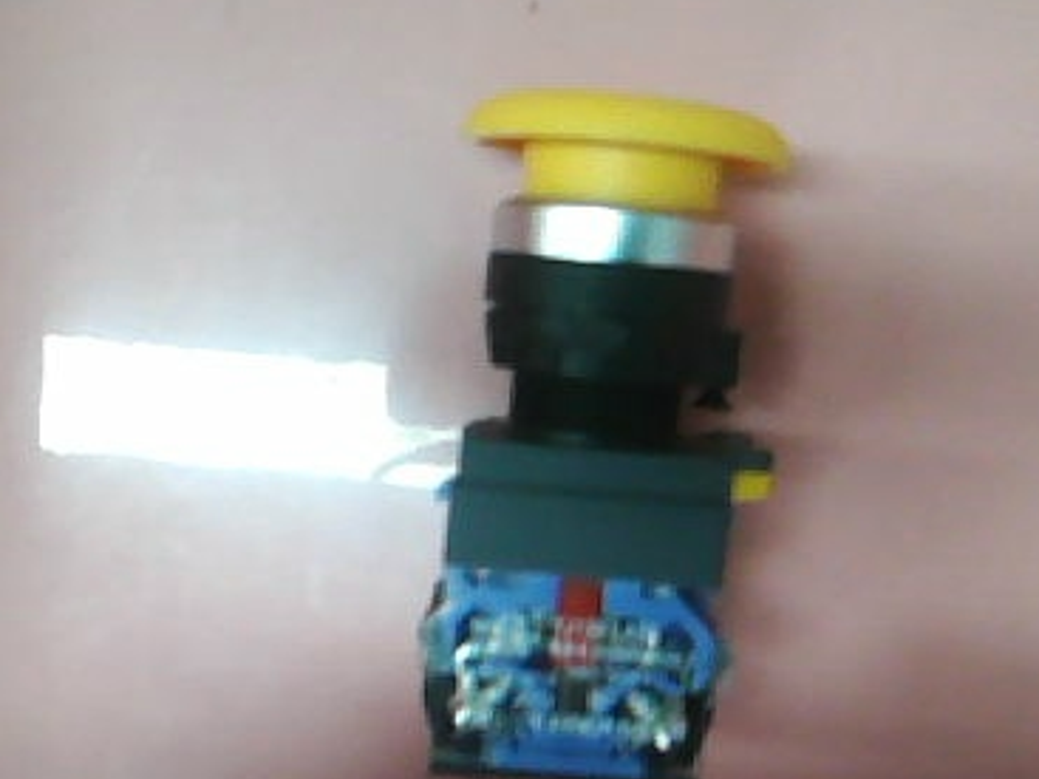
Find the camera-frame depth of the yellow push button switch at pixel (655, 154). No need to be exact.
15 centimetres
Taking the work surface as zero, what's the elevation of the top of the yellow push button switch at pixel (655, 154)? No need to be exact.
4 centimetres
